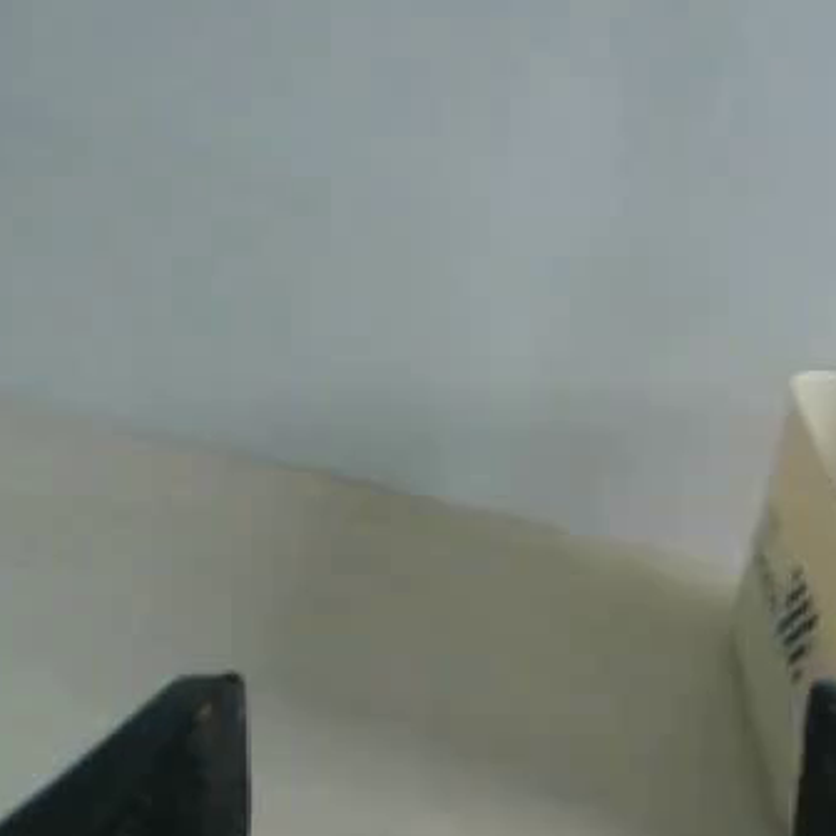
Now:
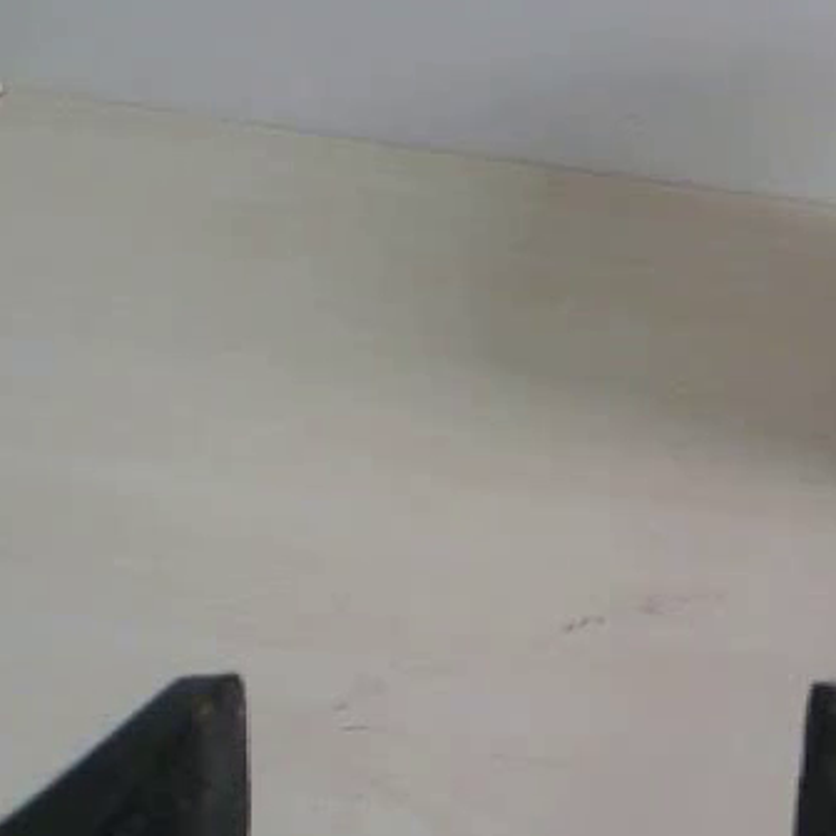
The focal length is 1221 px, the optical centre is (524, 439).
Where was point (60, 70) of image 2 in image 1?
out of view
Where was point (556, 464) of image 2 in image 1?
[340, 814]
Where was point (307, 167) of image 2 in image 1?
[119, 469]
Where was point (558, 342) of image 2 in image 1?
[354, 676]
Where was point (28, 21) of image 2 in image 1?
out of view
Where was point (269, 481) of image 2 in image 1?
hidden
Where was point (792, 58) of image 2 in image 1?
[590, 415]
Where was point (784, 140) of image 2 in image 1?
[580, 484]
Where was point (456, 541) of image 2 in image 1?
out of view
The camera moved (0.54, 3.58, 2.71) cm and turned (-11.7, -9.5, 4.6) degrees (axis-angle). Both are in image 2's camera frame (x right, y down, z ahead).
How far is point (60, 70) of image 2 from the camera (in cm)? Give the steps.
Match in image 1: out of view, so can't triangulate
Depth by eye ~ 69.1 cm
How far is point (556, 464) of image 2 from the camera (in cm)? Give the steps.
Match in image 1: (340, 814)
Lens distortion: small
With the camera's turn undone = (340, 814) rotated by (11.7, 9.5, -4.6) degrees = (567, 556)
Disparity in y = 556 - 464 = 92 px
Pixels from centre = 556 - 439 = 117 px
Depth = (focal length * move down - pixels from centre * move ahead) / disparity = (1221 * 3.58 - 117 * 2.71) / 92 = (4371.18 - 317.07) / 92 = 4054.11 / 92 = 44.1 cm
